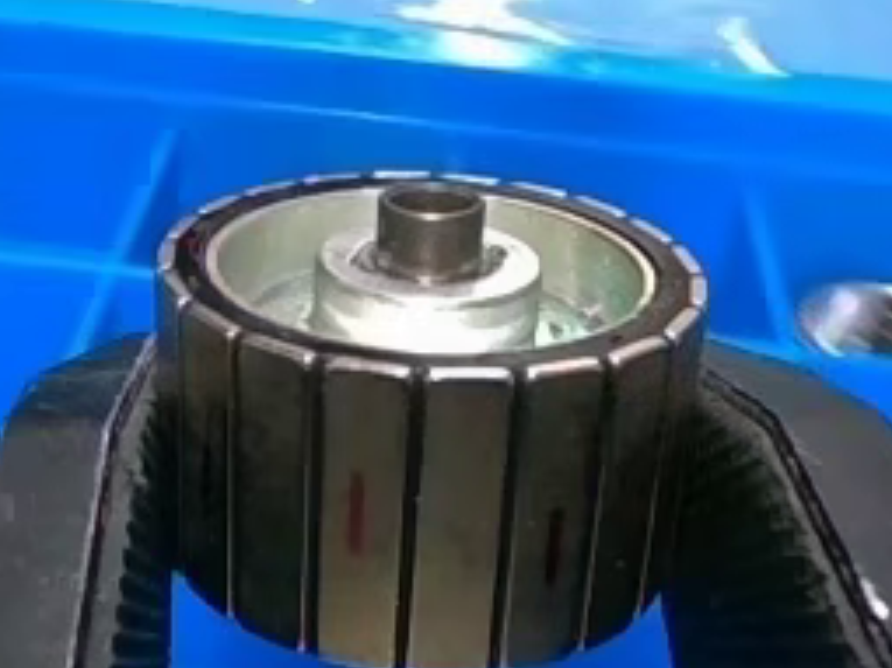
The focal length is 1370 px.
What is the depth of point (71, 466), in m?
0.08
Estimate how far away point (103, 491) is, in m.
0.08
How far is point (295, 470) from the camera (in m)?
0.08
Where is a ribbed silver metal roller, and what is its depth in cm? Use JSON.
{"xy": [428, 379], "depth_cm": 7.7}
